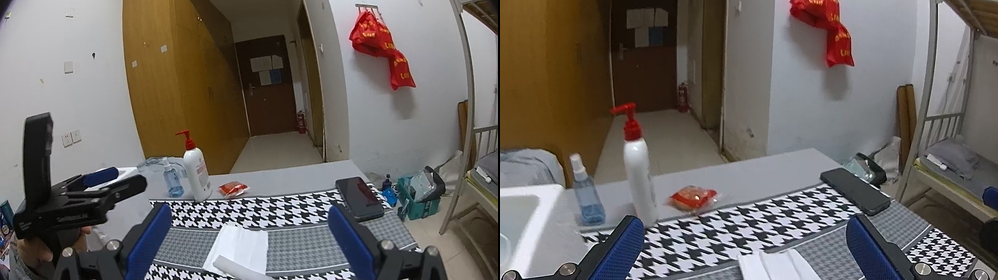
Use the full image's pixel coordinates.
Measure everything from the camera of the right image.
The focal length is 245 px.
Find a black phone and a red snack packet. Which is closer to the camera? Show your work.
Black phone: pixel (855, 191), depth ≈ 46.9 cm
Red snack packet: pixel (694, 198), depth ≈ 42.4 cm
Comparison: 42.4 < 46.9
Closer: red snack packet
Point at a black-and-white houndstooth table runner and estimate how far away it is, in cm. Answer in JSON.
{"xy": [727, 235], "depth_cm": 37.3}
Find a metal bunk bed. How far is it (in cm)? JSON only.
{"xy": [933, 48], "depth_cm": 94.3}
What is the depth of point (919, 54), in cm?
180.2
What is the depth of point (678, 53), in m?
3.549
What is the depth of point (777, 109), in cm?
147.7
